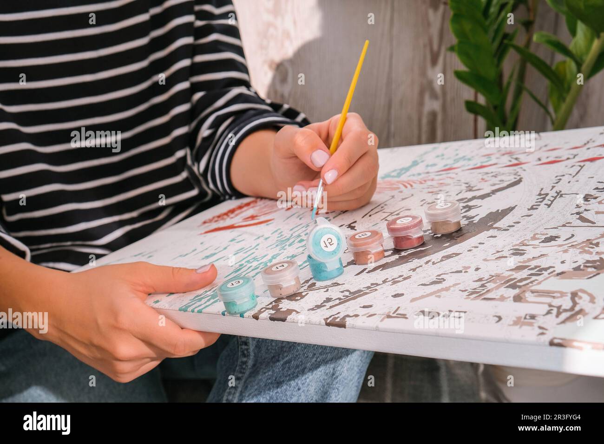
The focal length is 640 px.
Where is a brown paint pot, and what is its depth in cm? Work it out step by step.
Location: (282, 278)
Edges: (263, 281), (299, 275)
Span in the image = √((299 − 263)² + (281 − 275)²) = 36 px
True span ≈ 2.6 cm
Distance = focal length × true span ÷ span in the image = 640 × 2.6 ÷ 36 = 46.2 cm
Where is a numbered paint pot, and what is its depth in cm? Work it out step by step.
Location: (325, 251)
Edges: (324, 218), (325, 279)
Span in the image = √((325 − 324)² + (279 − 218)²) = 61 px
True span ≈ 4.5 cm
Distance = focal length × true span ÷ span in the image = 640 × 4.5 ÷ 61 = 47.2 cm
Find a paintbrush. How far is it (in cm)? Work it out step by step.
Location: (340, 123)
Edges: (311, 218), (367, 40)
Span in the image = √((367 − 311)² + (218 − 40)²) = 187 px
True span ≈ 17.0 cm
Distance = focal length × true span ÷ span in the image = 640 × 17.0 ÷ 187 = 58.2 cm
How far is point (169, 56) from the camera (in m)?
0.745
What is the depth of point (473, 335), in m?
0.368
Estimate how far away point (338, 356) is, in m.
0.600
